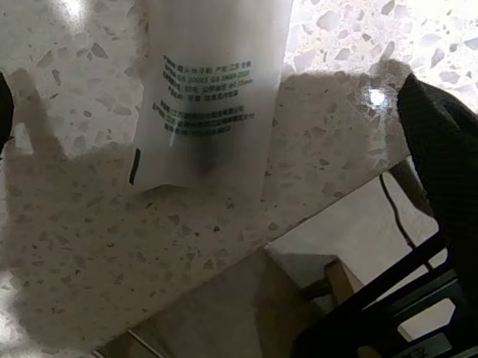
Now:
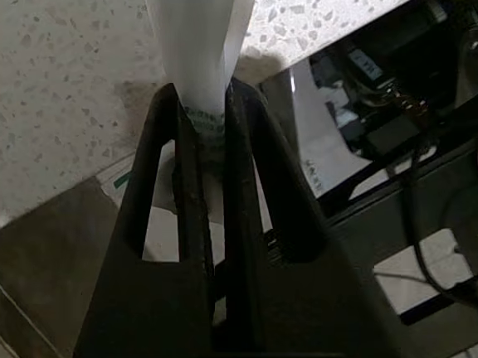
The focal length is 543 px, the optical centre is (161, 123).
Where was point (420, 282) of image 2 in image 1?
out of view
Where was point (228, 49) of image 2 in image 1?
moved
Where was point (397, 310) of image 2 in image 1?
out of view
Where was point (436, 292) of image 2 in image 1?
out of view
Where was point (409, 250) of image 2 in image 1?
out of view
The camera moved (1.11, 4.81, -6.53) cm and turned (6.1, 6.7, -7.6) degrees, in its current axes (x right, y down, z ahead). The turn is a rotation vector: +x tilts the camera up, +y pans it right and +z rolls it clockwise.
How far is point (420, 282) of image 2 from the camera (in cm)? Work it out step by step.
Same point in image 1: out of view, so can't triangulate
Estimated depth ≈ 34.9 cm
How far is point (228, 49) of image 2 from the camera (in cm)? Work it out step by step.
Same point in image 1: it moved, so can't triangulate
Estimated depth ≈ 10.9 cm
